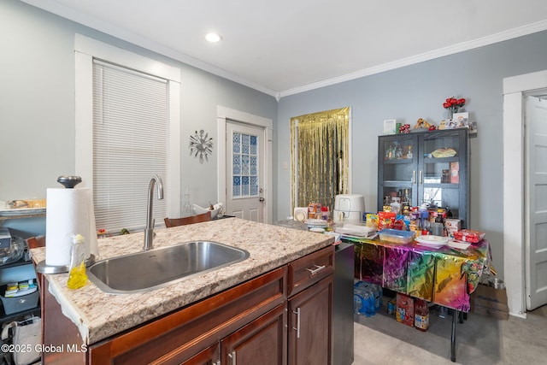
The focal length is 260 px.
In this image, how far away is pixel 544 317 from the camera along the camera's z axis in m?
2.40

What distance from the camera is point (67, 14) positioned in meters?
2.22

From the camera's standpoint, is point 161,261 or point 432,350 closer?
point 161,261

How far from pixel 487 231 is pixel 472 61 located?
1.77 meters

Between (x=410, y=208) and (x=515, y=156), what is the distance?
41.6 inches

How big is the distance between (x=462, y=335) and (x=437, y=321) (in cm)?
23

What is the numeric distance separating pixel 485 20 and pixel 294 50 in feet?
5.82

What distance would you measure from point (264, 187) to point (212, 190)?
1.02m

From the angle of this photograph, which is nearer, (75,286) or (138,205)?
(75,286)

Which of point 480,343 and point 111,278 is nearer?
point 111,278

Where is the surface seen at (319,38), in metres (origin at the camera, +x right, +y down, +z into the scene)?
(0.47, -1.47, 2.66)

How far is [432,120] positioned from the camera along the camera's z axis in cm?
294

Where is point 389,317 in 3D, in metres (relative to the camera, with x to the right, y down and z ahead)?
(1.07, 1.25, 2.40)

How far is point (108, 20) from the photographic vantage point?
7.80 ft

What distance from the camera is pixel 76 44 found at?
2.27 m

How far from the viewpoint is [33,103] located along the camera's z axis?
81.7 inches

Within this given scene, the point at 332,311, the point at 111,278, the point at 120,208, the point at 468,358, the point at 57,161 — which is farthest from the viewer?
the point at 120,208

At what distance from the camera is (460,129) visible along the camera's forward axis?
2523 mm

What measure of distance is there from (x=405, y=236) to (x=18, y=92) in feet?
10.5

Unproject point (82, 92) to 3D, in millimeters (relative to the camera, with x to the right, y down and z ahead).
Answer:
(-1705, -801, 2311)

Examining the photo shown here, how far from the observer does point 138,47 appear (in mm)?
2688

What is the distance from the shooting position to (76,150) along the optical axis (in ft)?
7.51

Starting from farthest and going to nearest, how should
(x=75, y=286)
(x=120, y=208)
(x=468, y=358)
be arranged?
(x=120, y=208)
(x=468, y=358)
(x=75, y=286)
